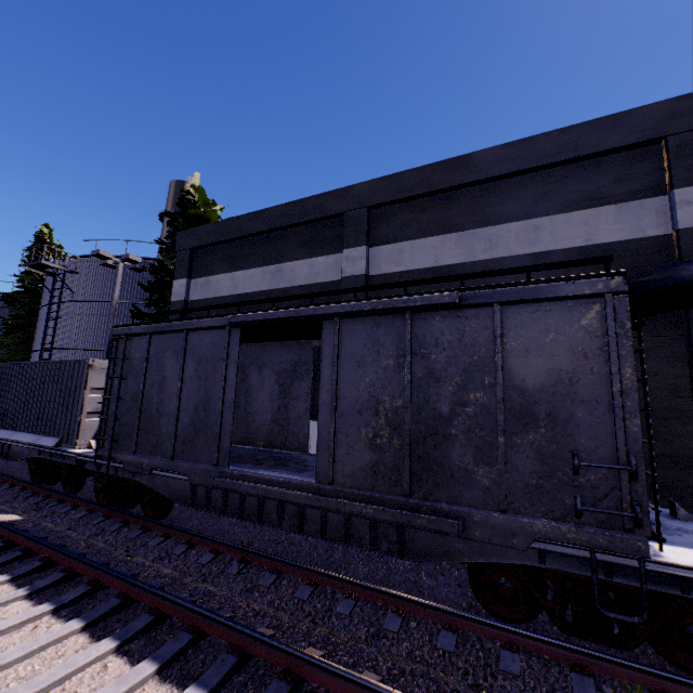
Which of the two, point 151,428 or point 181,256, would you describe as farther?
point 181,256

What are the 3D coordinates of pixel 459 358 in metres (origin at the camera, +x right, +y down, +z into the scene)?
(1.72, 0.19, 5.26)

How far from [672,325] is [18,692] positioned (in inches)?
497

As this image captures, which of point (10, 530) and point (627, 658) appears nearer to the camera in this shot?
point (627, 658)

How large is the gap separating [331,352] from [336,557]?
4.27 m

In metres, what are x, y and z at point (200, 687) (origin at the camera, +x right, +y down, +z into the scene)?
(-1.56, 3.65, 3.71)

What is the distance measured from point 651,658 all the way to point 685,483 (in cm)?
487

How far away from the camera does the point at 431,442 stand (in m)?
5.25

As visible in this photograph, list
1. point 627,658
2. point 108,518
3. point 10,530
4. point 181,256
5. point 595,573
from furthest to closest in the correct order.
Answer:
point 181,256
point 108,518
point 10,530
point 627,658
point 595,573

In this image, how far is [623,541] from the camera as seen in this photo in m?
4.07

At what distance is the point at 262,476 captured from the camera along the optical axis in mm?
6484

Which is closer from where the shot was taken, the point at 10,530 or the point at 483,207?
the point at 10,530

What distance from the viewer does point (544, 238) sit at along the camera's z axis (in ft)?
31.9

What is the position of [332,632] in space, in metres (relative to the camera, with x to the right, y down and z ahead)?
(-0.19, 4.09, 4.95)

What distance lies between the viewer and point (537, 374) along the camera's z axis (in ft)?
15.6

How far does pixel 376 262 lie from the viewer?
12.0 meters

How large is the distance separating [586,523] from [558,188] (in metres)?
9.10

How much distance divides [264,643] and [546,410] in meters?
4.58

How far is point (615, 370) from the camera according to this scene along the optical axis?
14.3 feet

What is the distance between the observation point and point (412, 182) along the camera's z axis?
37.9 ft

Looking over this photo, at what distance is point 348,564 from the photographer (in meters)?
6.76

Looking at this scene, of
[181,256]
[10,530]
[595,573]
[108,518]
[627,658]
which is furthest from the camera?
[181,256]

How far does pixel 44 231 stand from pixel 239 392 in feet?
104
